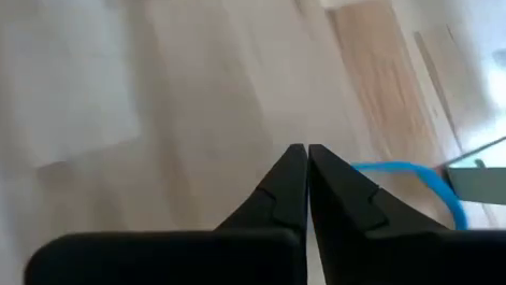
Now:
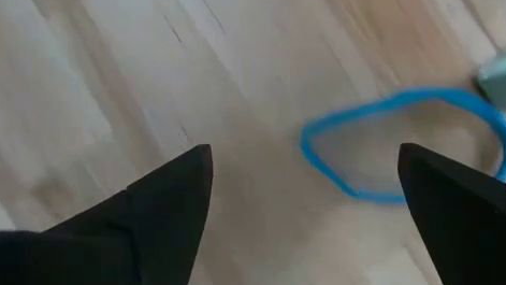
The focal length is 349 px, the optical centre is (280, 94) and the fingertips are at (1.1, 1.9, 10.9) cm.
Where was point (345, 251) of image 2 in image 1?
out of view
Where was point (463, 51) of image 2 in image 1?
[439, 145]
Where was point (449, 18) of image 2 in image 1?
[433, 119]
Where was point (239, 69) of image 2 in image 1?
[269, 110]
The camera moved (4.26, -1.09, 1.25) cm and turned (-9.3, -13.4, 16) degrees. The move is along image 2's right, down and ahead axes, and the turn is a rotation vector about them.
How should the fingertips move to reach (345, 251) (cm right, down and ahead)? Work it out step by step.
Same point in image 1: out of view, so can't triangulate
Depth by eye ≈ 12.1 cm
Right of the camera = (x − centre x) × depth ÷ focal length = (345 − 280) × 12.1 ÷ 349 = 2.3 cm
Down from the camera = (y − centre y) × depth ÷ focal length = (251 − 94) × 12.1 ÷ 349 = 5.4 cm
Offset = (right, down, depth) − fingertips = (2.3, 5.4, 12.1) − (1.1, 1.9, 10.9) = (1.2, 3.5, 1.2) cm
If I closed now, would that point be between the fingertips? no
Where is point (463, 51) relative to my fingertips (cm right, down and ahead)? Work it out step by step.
Same point in image 1: (439, 145)
Lens distortion: small
Without the rotation = (439, 145) rotated by (9.3, 13.4, -16) degrees = (552, 27)
Shift in x = 552 − 463 = 89 px
Pixels from centre = 552 − 280 = 272 px
Depth = (focal length × move right − pixels from centre × move ahead) ÷ shift = (349 × 4.26 − 272 × 1.25) ÷ 89 = (1486.74 − 340) ÷ 89 = 1146.74 ÷ 89 = 12.9 cm
Right of the camera = (x − centre x) × depth ÷ focal length = (463 − 280) × 12.9 ÷ 349 = 6.8 cm
Down from the camera = (y − centre y) × depth ÷ focal length = (51 − 94) × 12.9 ÷ 349 = -1.6 cm
Offset = (right, down, depth) − fingertips = (6.8, -1.6, 12.9) − (1.1, 1.9, 10.9) = (5.7, -3.5, 2.0) cm
If I closed now, would that point be between the fingertips? no
